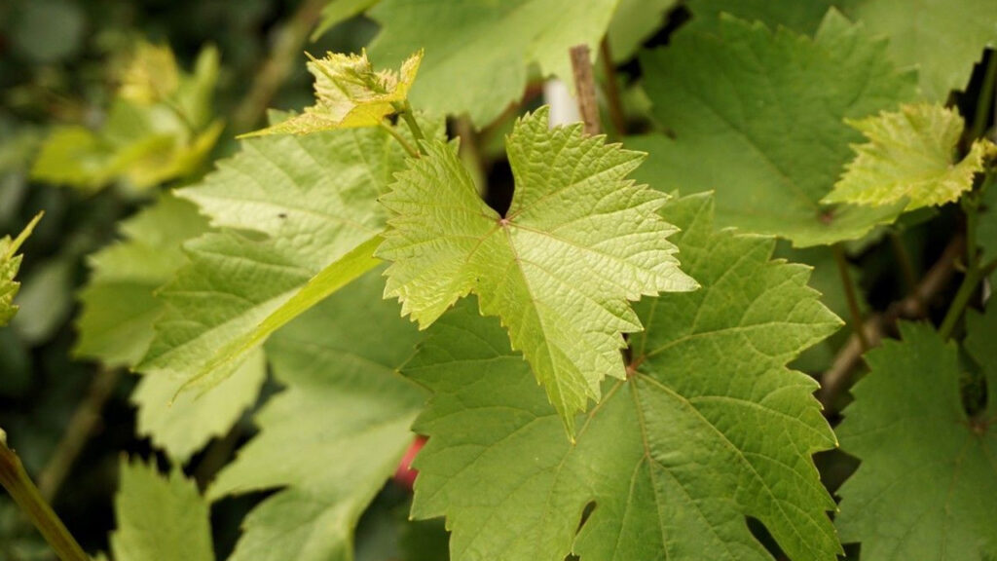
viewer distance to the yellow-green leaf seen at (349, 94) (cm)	33.8
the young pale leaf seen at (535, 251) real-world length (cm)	8.1
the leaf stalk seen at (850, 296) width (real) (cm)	0.3
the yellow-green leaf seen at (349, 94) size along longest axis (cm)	4.8
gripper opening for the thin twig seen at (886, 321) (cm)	0.7
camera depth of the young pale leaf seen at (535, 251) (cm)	34.2
